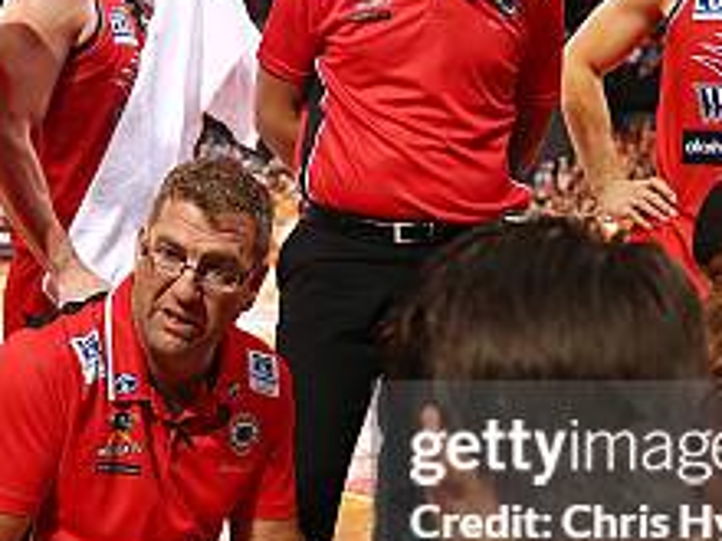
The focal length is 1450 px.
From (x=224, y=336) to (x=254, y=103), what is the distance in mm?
1450

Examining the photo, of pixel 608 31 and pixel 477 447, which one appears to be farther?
pixel 608 31

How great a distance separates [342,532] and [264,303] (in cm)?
692

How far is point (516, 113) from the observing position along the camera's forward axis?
3.83 m

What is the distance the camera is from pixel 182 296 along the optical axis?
243 cm

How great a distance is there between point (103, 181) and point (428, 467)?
2556 mm

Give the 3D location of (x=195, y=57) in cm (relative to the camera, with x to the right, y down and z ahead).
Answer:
(-44, -56, 379)

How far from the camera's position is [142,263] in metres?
2.48

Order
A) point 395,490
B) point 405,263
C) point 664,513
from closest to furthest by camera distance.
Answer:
point 664,513 → point 395,490 → point 405,263

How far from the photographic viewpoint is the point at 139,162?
369 cm

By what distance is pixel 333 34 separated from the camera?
11.8 ft

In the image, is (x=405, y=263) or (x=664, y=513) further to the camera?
(x=405, y=263)

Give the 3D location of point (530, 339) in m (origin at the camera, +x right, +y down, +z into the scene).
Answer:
(0.14, 0.06, 1.26)

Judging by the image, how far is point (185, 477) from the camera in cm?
250

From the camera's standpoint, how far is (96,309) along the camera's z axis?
2.52 meters

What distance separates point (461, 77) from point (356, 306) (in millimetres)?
609

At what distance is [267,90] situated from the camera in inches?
150

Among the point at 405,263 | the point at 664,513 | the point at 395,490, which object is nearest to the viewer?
the point at 664,513

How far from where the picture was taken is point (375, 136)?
138 inches

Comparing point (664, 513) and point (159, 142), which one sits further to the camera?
point (159, 142)

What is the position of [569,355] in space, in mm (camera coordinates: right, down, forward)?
(174, 72, 1256)

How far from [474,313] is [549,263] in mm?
79

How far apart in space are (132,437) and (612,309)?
135 centimetres
